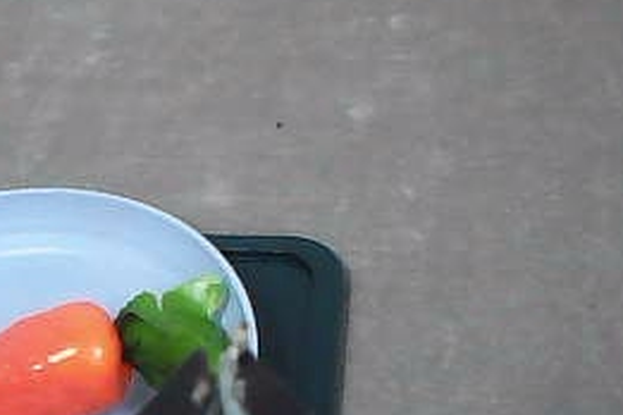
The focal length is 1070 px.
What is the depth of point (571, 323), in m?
0.413
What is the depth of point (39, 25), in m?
0.619
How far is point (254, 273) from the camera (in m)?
0.445
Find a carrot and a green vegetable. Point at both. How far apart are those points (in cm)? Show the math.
Carrot: at (60, 366), depth ≈ 36.3 cm
Green vegetable: at (170, 327), depth ≈ 37.1 cm
Offset across the image ≈ 3.9 cm
Depth offset = 37.1 - 36.3 = 0.8 cm
Total distance = √(offset across the image² + depth offset²) = √(3.9² + 0.8²) = 4.0 cm
